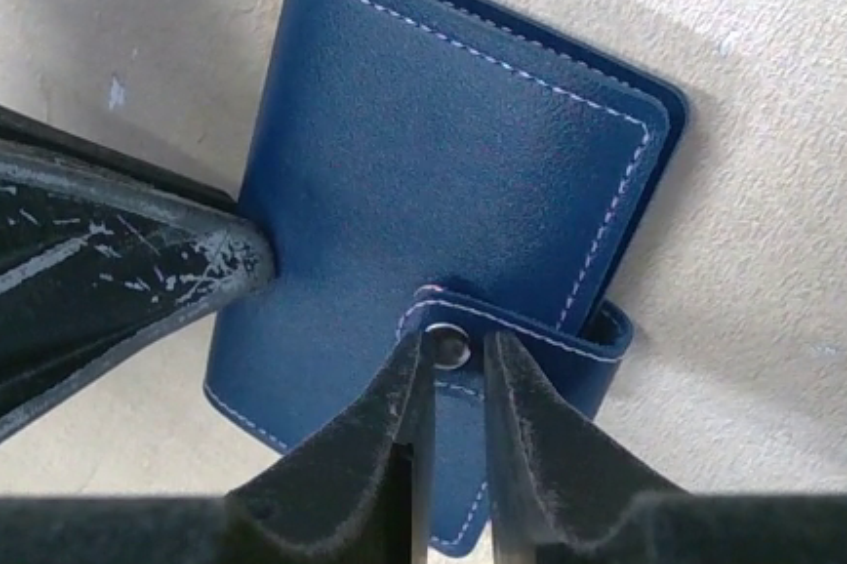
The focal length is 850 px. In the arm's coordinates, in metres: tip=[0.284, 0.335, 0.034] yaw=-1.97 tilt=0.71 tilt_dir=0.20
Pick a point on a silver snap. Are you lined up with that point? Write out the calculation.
Silver snap: pixel (453, 334)
Going straight down, the gripper lands at: (465, 339)
Offset right in the image ≈ -0.002 m
Offset up in the image ≈ 0.000 m
Image right, in the arm's axes = (cos(yaw), sin(yaw)) = (cos(-1.97), sin(-1.97)) = (-0.389, -0.921)
Image up, in the arm's axes = (-sin(yaw), cos(yaw)) = (0.921, -0.389)
Move = offset right × image right + offset up × image up = -0.002 × (-0.389, -0.921) + 0.000 × (0.921, -0.389) = (0.001, 0.002) m
Target = tip + move = (0.284, 0.335) + (0.001, 0.002) = (0.285, 0.337) m
Length of the move = √(0.001² + 0.002²) = 0.002 m
Lined up (within 0.02 m)? 0.002 < 0.02, so yes
